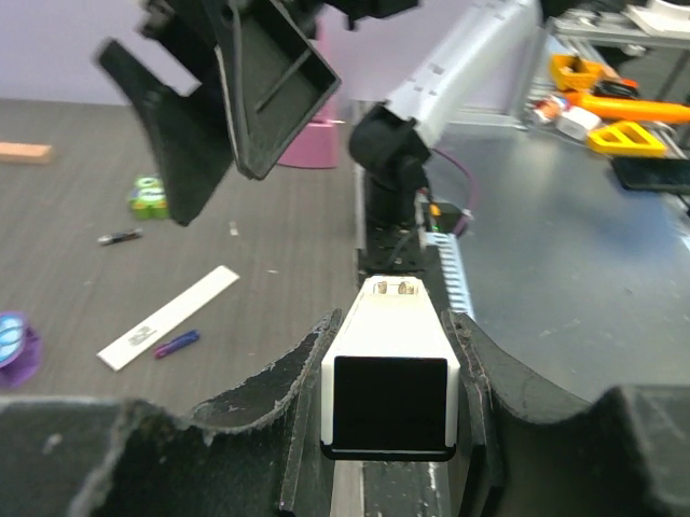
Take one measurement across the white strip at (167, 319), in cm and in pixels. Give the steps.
True size ≈ 15.1 cm
Opposite edges: (107, 362), (233, 272)
Size in the image = √((233 - 107)² + (362 - 272)²) = 155 px
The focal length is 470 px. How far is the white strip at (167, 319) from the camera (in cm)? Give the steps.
Distance from the camera = focal length · true size / size in the image = 470 · 15.1 / 155 = 45.8 cm
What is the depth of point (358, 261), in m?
0.568
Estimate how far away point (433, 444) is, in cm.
10.0
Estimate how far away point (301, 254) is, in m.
0.564
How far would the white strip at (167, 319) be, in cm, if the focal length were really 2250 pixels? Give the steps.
Distance from the camera = focal length · true size / size in the image = 2250 · 15.1 / 155 = 219.2 cm
